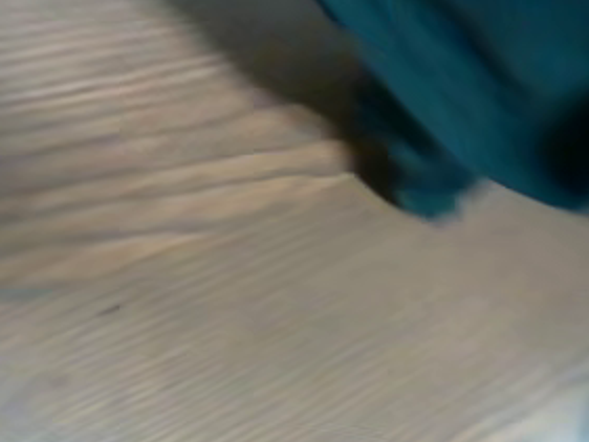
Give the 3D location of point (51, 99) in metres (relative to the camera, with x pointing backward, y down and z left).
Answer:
(-0.317, -0.057, 0.114)

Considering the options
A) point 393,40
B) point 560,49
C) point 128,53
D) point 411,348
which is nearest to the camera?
point 560,49

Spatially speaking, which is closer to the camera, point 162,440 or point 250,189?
point 162,440

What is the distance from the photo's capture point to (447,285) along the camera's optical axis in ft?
1.312

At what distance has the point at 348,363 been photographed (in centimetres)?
35.0

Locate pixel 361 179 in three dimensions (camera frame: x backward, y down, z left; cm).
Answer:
(-39.3, -2.3, -3.7)

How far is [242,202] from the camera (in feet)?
1.146

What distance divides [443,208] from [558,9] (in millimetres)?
172

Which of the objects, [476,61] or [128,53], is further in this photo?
[128,53]

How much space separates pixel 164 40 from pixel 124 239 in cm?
11.2

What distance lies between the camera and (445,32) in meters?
0.279

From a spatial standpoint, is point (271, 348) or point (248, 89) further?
point (248, 89)

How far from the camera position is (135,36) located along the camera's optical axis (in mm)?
349

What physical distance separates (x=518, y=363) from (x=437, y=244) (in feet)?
0.285

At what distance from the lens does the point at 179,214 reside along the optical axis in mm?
330

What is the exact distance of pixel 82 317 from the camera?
29.1cm

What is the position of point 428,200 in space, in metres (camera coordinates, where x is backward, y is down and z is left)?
(-0.408, -0.012, -0.078)

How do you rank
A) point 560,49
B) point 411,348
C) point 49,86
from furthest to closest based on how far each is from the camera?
point 411,348
point 49,86
point 560,49

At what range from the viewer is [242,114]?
367 millimetres

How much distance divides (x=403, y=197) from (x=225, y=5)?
0.149m

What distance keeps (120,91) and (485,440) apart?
27.1cm

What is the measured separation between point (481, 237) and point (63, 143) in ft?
0.829

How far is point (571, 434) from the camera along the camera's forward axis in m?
0.411
